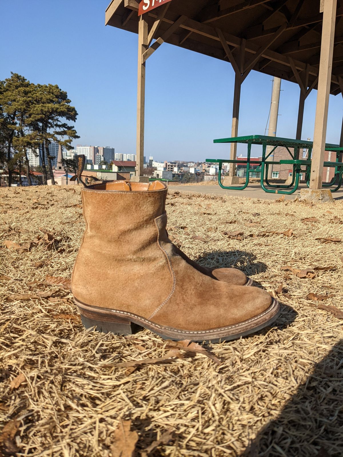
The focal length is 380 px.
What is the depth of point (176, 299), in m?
0.527
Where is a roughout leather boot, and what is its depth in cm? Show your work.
Location: (152, 274)
Opposite edges: (84, 217), (245, 334)
Apparent span = √((245 - 84)² + (334 - 217)²) = 199 px
True span ≈ 28.1 cm
Depth = focal length × true span / apparent span = 380 × 28.1 / 199 = 53.7 cm
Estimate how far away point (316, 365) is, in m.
0.493
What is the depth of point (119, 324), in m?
0.552
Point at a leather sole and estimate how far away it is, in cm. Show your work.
Location: (169, 332)
Opposite edges: (83, 321), (268, 325)
Apparent span = √((268 - 83)² + (325 - 321)²) = 185 px
True span ≈ 26.2 cm
Depth = focal length × true span / apparent span = 380 × 26.2 / 185 = 53.8 cm
